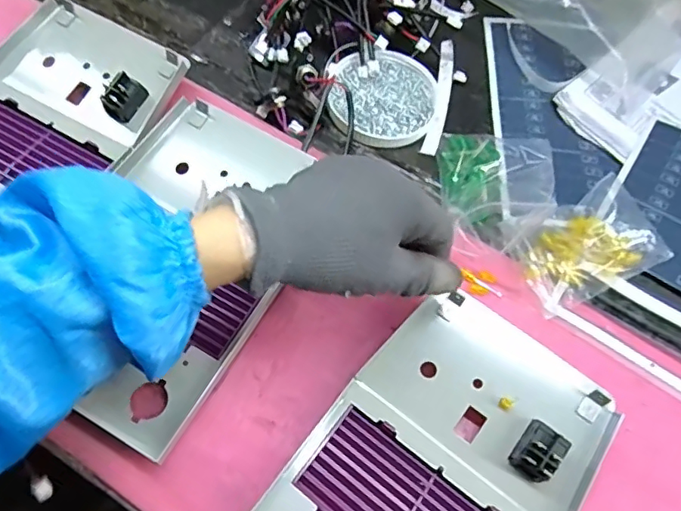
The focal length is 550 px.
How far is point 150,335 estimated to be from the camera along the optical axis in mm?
245

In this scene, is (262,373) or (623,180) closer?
(262,373)

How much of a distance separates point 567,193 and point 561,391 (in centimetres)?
18.3

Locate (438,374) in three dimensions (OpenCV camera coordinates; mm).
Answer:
(64, 78, 359)

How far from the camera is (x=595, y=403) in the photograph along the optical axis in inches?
13.64

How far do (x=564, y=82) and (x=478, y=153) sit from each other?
0.412 ft

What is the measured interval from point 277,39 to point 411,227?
0.275m

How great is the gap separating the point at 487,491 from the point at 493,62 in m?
0.380

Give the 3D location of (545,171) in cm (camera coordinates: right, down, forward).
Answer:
(15.9, -6.5, 43.2)

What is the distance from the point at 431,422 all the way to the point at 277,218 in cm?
17.4

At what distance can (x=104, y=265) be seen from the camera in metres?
0.232

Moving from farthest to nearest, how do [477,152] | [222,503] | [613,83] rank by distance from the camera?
[613,83] → [477,152] → [222,503]

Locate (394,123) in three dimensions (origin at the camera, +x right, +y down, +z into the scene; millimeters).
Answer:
(46, -114, 477)

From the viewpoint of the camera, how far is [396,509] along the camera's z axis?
329 mm

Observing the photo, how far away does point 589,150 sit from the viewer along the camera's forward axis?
0.486m

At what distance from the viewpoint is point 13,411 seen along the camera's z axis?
0.837 ft

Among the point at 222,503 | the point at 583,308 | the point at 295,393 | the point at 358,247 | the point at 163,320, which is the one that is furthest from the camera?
the point at 583,308

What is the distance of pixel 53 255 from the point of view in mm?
262

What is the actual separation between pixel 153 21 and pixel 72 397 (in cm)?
38.7

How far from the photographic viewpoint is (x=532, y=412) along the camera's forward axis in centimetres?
35.1

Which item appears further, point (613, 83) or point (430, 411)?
point (613, 83)

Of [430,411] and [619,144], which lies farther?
[619,144]

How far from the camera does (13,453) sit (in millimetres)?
278
